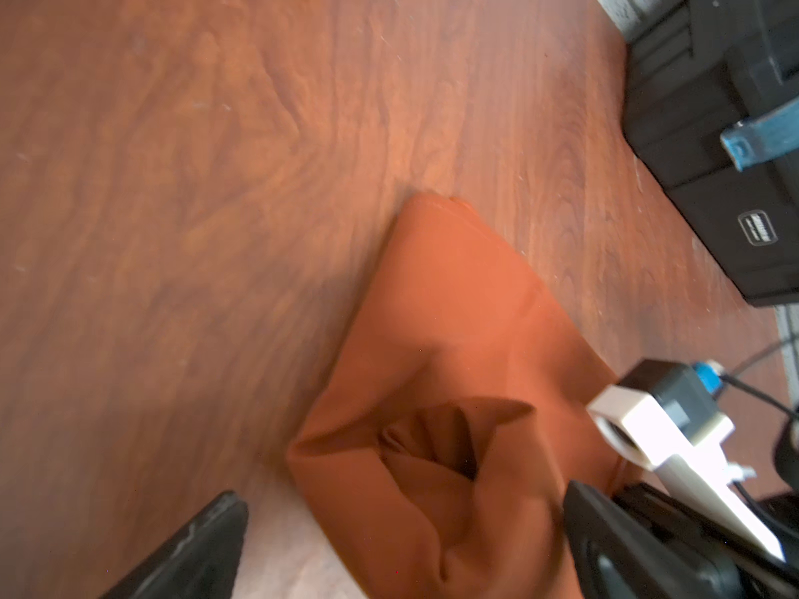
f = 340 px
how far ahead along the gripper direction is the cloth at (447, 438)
3.3 cm.
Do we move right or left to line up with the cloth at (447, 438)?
Right.
